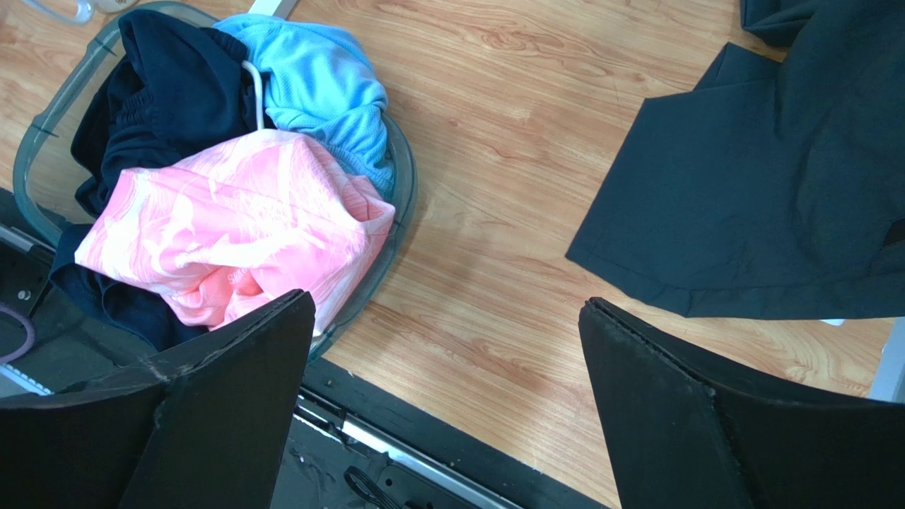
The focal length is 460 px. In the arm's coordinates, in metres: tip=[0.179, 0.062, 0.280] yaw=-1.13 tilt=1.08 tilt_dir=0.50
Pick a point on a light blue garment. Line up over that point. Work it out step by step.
Light blue garment: at (325, 94)
Spot straight below the gripper: (485, 330)
Offset right in the picture ≈ -0.118 m
Offset up in the picture ≈ 0.185 m
Picture right, in the arm's axes = (cos(yaw), sin(yaw)) = (cos(-1.13), sin(-1.13)) = (0.427, -0.904)
Picture up, in the arm's axes = (-sin(yaw), cos(yaw)) = (0.904, 0.427)
Move = offset right × picture right + offset up × picture up = -0.118 × (0.427, -0.904) + 0.185 × (0.904, 0.427) = (0.117, 0.186) m
Target = tip + move = (0.179, 0.062) + (0.117, 0.186) = (0.296, 0.248) m
Length of the move = √(0.117² + 0.186²) = 0.220 m
Lined up before the move (within 0.02 m)? 0.220 ≥ 0.02, so no
